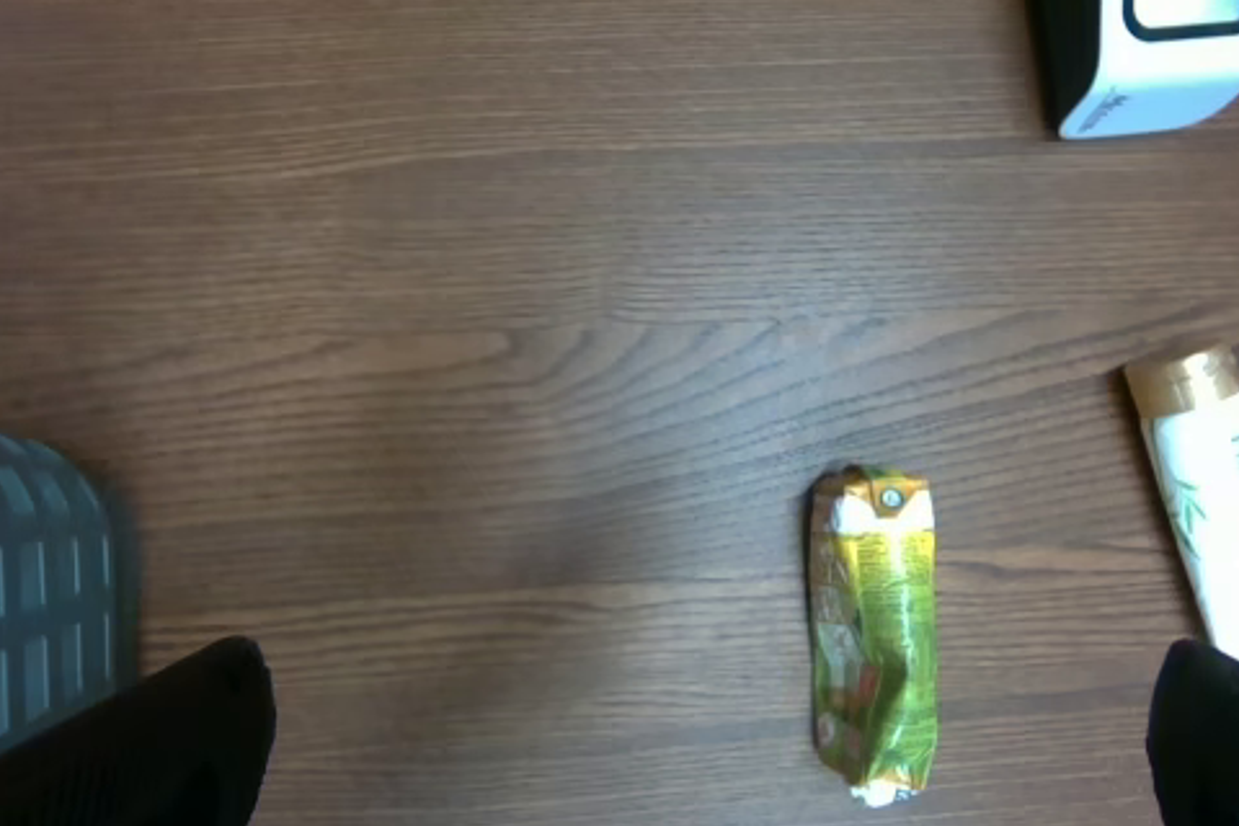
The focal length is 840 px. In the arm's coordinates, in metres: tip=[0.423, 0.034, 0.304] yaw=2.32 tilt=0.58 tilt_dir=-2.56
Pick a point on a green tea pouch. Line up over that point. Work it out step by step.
Green tea pouch: pixel (868, 514)
Spot straight below the gripper: (623, 532)
Error right in the image: about 0.104 m
Error up in the image: about 0.011 m
Image right, in the arm's axes = (cos(yaw), sin(yaw)) = (cos(2.32), sin(2.32)) = (-0.681, 0.732)
Image up, in the arm's axes = (-sin(yaw), cos(yaw)) = (-0.732, -0.681)
Move = error right * image right + error up * image up = 0.104 * (-0.681, 0.732) + 0.011 * (-0.732, -0.681) = (-0.079, 0.069) m
Goal = tip + move = (0.423, 0.034) + (-0.079, 0.069) = (0.344, 0.103) m
Distance to move = sqrt((-0.079)^2 + 0.069^2) = 0.105 m
Lined up already (within 0.02 m)? 0.105 >= 0.02, so no
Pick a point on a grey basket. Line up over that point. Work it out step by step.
Grey basket: pixel (3, 582)
Spot straight below the gripper: (623, 532)
Error right in the image: about -0.211 m
Error up in the image: about -0.014 m
Image right, in the arm's axes = (cos(yaw), sin(yaw)) = (cos(2.32), sin(2.32)) = (-0.681, 0.732)
Image up, in the arm's axes = (-sin(yaw), cos(yaw)) = (-0.732, -0.681)
Move = error right * image right + error up * image up = -0.211 * (-0.681, 0.732) + (-0.014) * (-0.732, -0.681) = (0.154, -0.145) m
Goal = tip + move = (0.423, 0.034) + (0.154, -0.145) = (0.577, -0.111) m
Distance to move = sqrt(0.154^2 + (-0.145)^2) = 0.212 m
Lined up already (within 0.02 m)? 0.212 >= 0.02, so no
